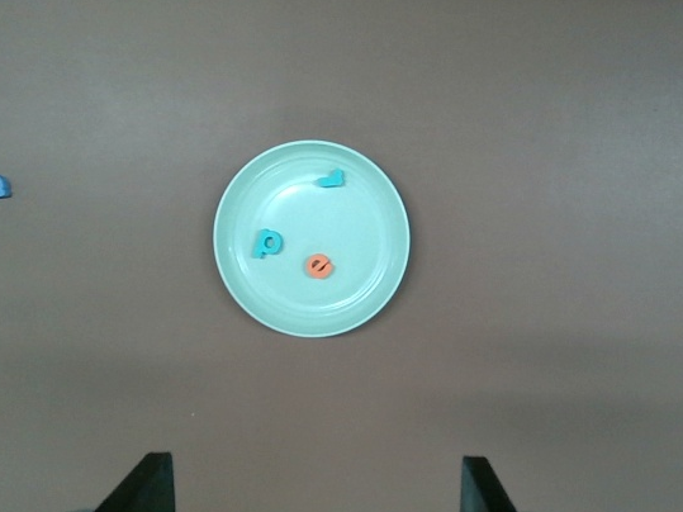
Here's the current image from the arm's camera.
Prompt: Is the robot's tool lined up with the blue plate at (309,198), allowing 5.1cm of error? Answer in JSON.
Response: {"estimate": false}

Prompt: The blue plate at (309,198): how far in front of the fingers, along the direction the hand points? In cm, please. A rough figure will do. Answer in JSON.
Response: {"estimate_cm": 36}

